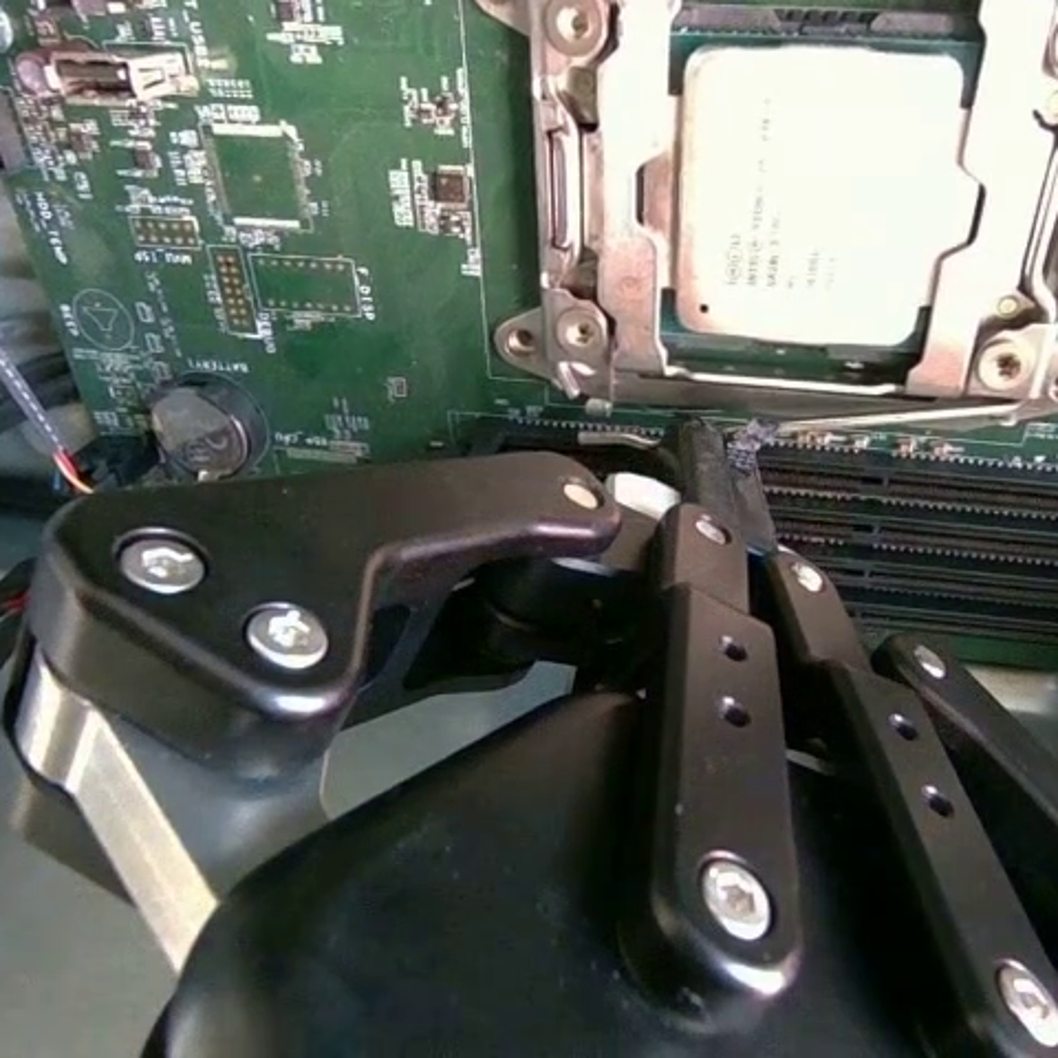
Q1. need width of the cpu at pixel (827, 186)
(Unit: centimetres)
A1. 4.4

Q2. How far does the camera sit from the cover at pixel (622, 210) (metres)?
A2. 0.135

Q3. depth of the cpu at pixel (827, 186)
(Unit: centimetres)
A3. 12.8

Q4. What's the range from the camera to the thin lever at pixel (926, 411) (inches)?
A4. 5.8

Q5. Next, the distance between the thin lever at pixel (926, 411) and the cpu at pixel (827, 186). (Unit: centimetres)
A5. 4.1

